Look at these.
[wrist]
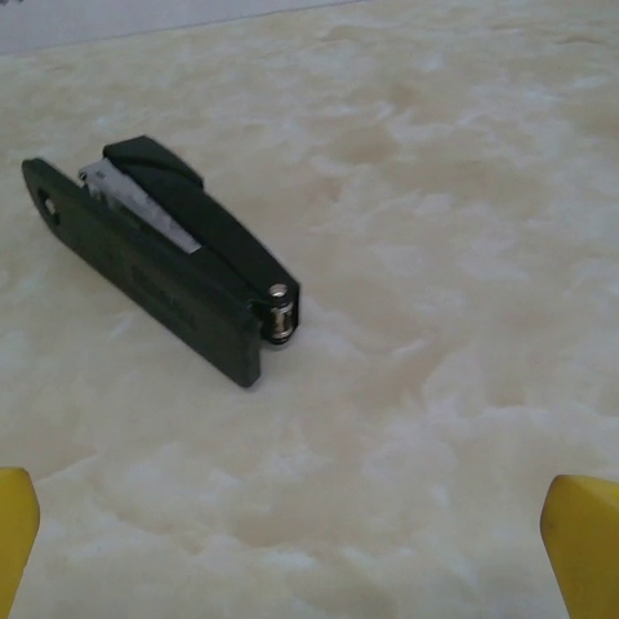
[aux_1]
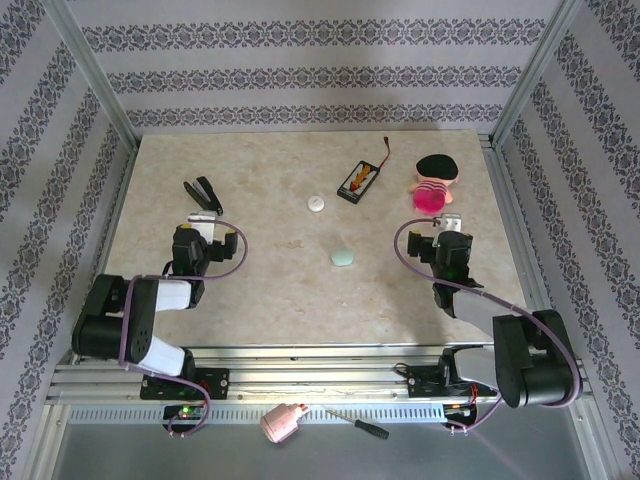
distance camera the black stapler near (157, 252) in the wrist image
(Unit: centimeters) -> 19.1 cm.
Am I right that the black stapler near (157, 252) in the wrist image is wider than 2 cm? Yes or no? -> Yes.
